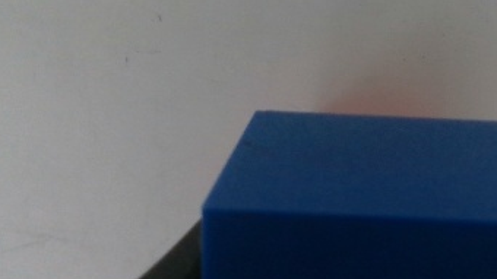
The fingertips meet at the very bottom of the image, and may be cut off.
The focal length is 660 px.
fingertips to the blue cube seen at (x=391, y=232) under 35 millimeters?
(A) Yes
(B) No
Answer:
A
